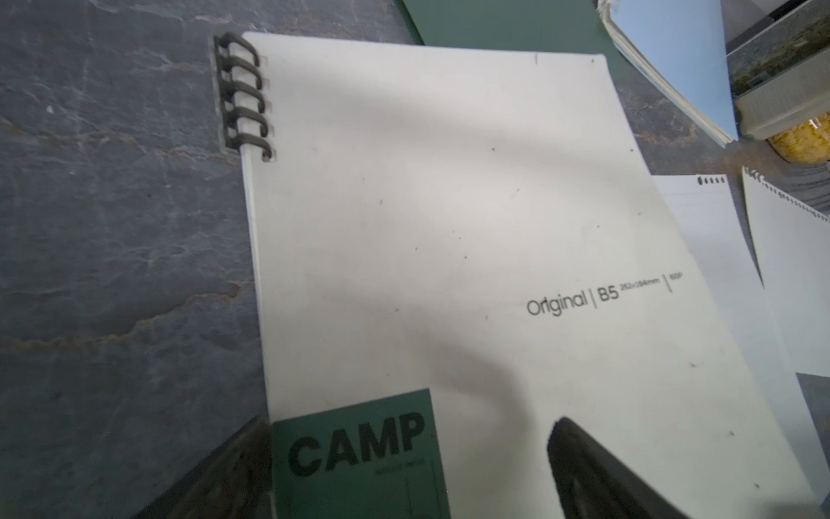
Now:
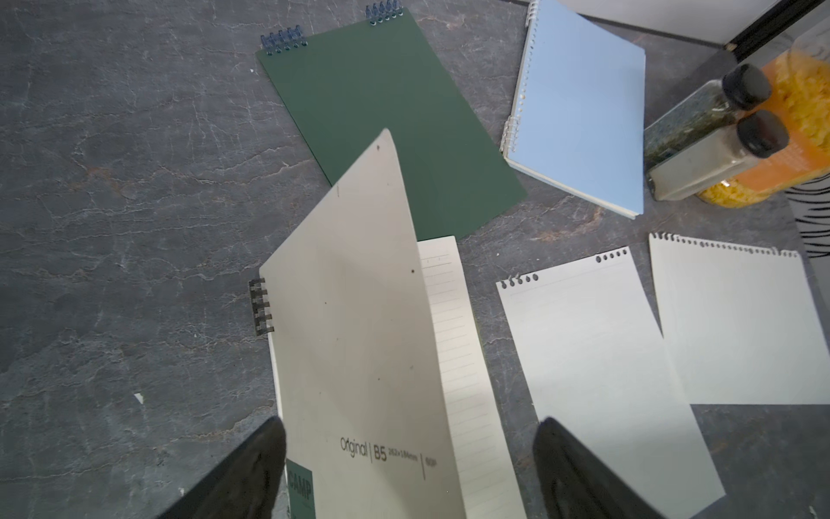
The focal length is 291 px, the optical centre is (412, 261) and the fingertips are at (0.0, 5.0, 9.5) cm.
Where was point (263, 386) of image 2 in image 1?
[216, 252]
